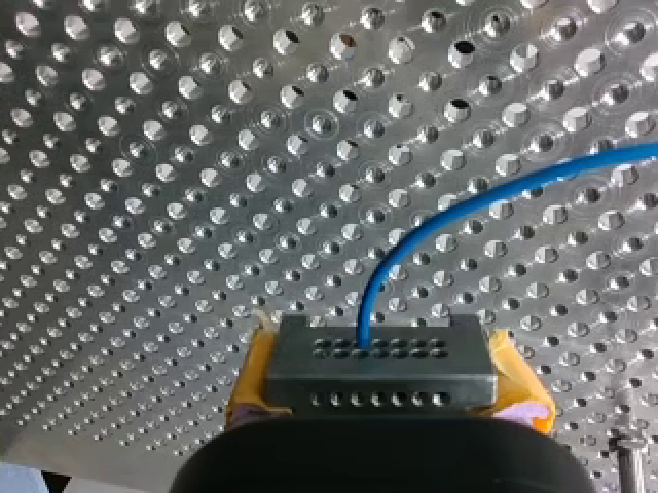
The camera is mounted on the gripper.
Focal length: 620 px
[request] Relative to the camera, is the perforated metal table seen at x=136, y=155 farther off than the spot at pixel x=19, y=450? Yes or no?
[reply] no
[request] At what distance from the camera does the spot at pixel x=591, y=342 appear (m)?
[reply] 0.266 m
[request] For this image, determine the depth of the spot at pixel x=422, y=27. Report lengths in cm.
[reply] 20.0 cm
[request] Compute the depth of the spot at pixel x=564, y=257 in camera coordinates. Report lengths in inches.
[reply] 9.5 in
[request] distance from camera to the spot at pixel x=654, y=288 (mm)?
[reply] 240 mm
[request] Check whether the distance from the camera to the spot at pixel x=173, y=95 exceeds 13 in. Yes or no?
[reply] no
